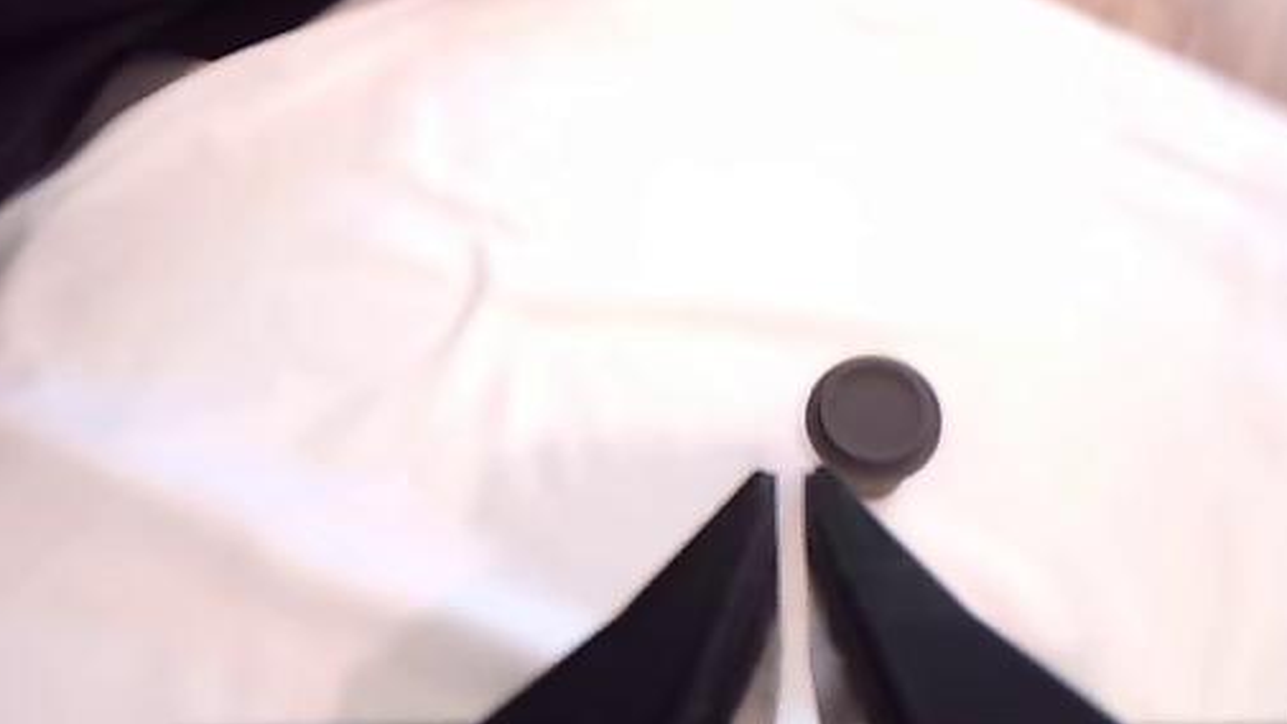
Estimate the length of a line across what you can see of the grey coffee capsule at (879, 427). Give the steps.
Real size ~ 3.6 cm
Opposite edges: (826, 374), (920, 467)
Size in pixels = sqrt((920 - 826)**2 + (467 - 374)**2) = 132 px
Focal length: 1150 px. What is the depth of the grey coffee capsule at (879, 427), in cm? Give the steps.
Depth = focal length * real size / size in pixels = 1150 * 3.6 / 132 = 31.4 cm
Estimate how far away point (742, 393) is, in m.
0.342
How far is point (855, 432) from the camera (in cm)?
31.4
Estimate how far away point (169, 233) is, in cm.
37.1
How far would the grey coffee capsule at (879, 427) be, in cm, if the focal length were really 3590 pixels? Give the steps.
Depth = focal length * real size / size in pixels = 3590 * 3.6 / 132 = 97.9 cm
